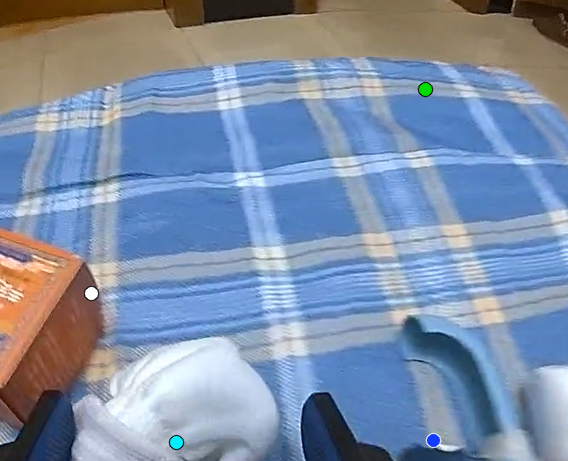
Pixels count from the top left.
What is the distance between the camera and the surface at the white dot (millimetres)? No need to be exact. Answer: 145 mm.
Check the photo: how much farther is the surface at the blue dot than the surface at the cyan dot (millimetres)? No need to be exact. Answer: 36 mm.
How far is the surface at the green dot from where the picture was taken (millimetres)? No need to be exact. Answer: 286 mm.
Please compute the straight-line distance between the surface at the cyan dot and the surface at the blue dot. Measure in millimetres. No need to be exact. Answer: 87 mm.
